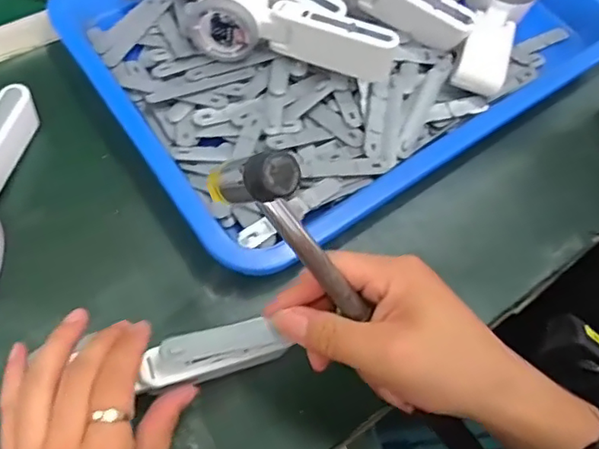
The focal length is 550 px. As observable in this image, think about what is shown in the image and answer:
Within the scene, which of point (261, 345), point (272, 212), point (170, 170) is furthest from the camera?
point (170, 170)

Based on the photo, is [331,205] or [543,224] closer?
[331,205]

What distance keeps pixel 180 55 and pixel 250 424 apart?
0.30m

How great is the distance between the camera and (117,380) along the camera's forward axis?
0.929 ft

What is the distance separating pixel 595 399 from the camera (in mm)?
332

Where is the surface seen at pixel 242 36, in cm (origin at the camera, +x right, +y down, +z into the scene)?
(-4.8, -15.4, 43.6)

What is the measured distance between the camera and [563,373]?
354mm

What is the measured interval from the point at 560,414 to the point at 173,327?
0.766 feet

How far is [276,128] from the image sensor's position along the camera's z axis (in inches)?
17.28

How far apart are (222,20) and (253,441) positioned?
0.31 meters

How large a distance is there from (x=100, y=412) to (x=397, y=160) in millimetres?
291

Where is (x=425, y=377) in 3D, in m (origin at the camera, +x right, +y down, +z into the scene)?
(0.060, 0.074, 0.289)

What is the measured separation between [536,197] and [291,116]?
0.710 feet

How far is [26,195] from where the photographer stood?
0.40 metres

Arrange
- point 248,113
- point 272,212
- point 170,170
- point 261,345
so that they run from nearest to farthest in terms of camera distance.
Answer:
point 272,212 → point 261,345 → point 170,170 → point 248,113

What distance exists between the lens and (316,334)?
31.1cm

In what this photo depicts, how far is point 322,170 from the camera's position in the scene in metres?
0.44

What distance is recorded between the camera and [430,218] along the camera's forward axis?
1.515 ft

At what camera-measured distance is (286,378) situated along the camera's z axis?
38.2 cm

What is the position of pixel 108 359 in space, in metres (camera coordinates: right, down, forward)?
(-0.104, 0.072, 0.290)

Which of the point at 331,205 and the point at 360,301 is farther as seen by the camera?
the point at 331,205

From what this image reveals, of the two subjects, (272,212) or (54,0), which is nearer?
(272,212)

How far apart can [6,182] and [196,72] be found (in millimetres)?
180
